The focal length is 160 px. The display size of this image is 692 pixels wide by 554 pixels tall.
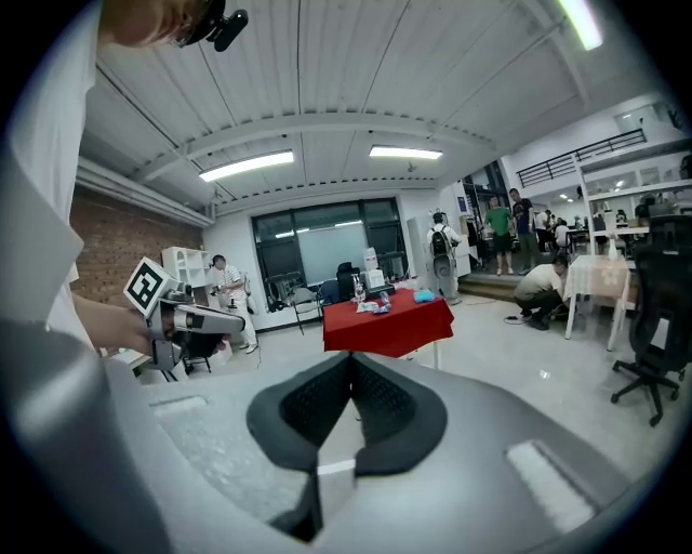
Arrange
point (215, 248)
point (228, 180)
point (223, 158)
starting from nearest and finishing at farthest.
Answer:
point (223, 158) → point (228, 180) → point (215, 248)

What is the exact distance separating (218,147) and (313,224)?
243.9cm

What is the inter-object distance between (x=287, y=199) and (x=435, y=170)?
3.335m

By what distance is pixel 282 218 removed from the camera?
11.338ft

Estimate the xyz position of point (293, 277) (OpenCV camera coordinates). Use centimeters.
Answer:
(-124.6, 9.7, 351.9)

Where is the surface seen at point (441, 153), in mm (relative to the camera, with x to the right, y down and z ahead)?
(1374, -1794, 1927)

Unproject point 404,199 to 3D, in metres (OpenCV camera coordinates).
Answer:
(1.328, -1.768, 3.627)

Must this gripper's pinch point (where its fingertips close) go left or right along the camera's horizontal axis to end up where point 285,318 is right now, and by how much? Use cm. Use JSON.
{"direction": "left", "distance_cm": 134.6}

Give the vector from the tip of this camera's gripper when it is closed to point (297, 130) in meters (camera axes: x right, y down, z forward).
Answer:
(-0.552, -1.596, 1.284)

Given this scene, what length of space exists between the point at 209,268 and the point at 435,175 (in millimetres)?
5384

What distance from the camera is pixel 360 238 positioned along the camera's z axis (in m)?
3.782

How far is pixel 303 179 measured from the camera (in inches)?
109.45

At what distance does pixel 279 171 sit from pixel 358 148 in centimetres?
133.3

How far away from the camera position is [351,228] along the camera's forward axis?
12.259ft

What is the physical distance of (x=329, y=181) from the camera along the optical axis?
3.094 metres

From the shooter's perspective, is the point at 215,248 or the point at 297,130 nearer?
the point at 297,130

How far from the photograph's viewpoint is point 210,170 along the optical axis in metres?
1.358

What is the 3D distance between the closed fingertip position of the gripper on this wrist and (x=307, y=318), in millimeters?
3689

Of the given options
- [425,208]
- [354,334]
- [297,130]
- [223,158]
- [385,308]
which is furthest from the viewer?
[425,208]

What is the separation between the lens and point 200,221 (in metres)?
2.405

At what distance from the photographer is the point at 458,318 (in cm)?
215.0

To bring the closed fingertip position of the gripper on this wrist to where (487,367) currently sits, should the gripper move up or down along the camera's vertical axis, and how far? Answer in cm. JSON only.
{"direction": "down", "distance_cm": 79.8}

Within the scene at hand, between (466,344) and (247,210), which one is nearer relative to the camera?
(466,344)

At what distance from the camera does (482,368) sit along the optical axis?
110.4cm

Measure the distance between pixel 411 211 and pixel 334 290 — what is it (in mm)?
2605

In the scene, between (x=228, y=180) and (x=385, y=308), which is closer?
(x=385, y=308)

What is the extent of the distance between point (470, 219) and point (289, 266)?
4796 mm
